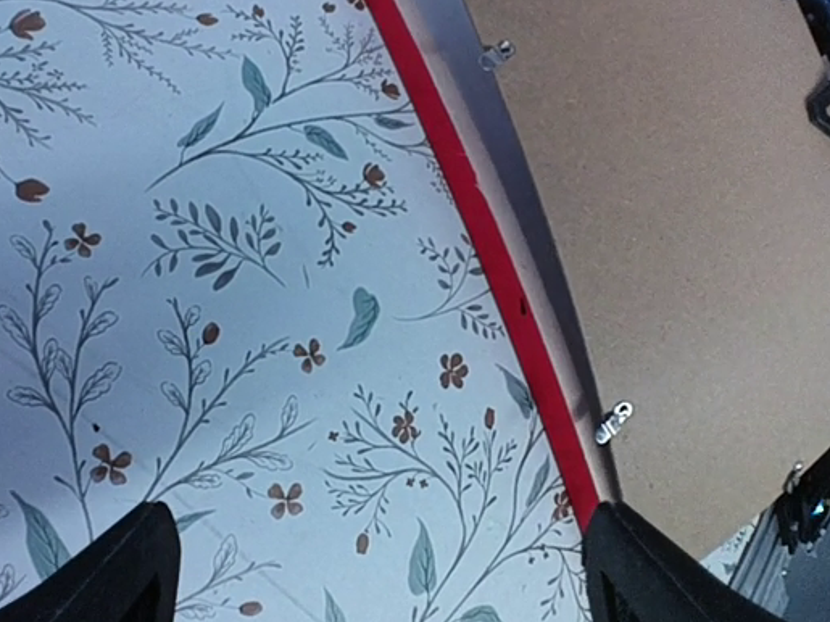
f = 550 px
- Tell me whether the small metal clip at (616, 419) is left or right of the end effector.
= right
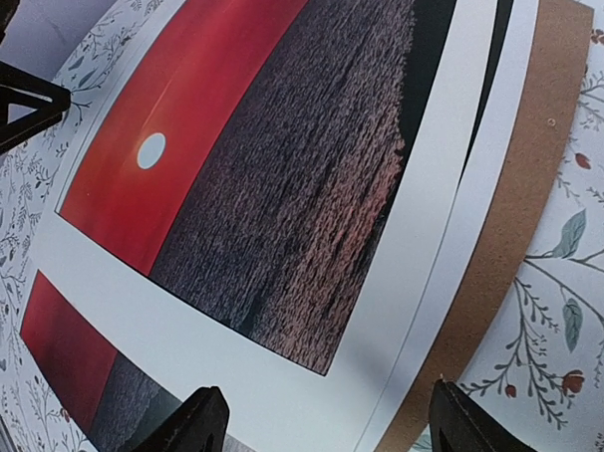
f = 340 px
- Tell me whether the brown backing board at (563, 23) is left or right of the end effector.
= right
